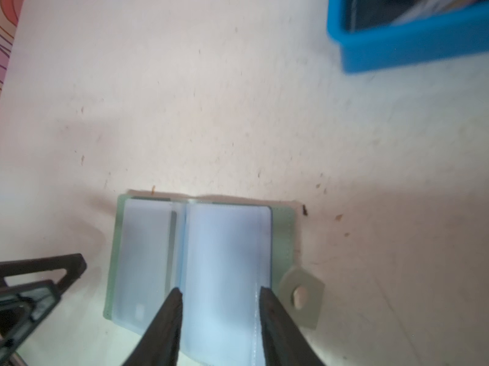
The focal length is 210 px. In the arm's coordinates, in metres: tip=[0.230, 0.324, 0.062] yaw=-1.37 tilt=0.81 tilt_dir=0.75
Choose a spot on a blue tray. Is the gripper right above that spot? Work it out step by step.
Blue tray: at (425, 47)
Where the gripper would land: (247, 278)
Gap right in the picture: about 0.096 m
Gap up in the picture: about 0.108 m
Picture right, in the arm's axes = (cos(yaw), sin(yaw)) = (cos(-1.37), sin(-1.37)) = (0.199, -0.980)
Picture up, in the arm's axes = (-sin(yaw), cos(yaw)) = (0.980, 0.199)
Move = gap right * picture right + gap up * picture up = 0.096 * (0.199, -0.980) + 0.108 * (0.980, 0.199) = (0.125, -0.073) m
Target = tip + move = (0.230, 0.324) + (0.125, -0.073) = (0.355, 0.251) m
Length of the move = sqrt(0.125^2 + (-0.073)^2) = 0.145 m
Lined up (within 0.02 m)? 0.145 >= 0.02, so no
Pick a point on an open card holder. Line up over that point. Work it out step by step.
Open card holder: at (146, 250)
Where the gripper would land: (247, 278)
Gap right in the picture: about -0.086 m
Gap up in the picture: about 0.013 m
Picture right, in the arm's axes = (cos(yaw), sin(yaw)) = (cos(-1.37), sin(-1.37)) = (0.199, -0.980)
Picture up, in the arm's axes = (-sin(yaw), cos(yaw)) = (0.980, 0.199)
Move = gap right * picture right + gap up * picture up = -0.086 * (0.199, -0.980) + 0.013 * (0.980, 0.199) = (-0.004, 0.087) m
Target = tip + move = (0.230, 0.324) + (-0.004, 0.087) = (0.226, 0.411) m
Length of the move = sqrt((-0.004)^2 + 0.087^2) = 0.087 m
Lined up before the move (within 0.02 m)? 0.087 >= 0.02, so no
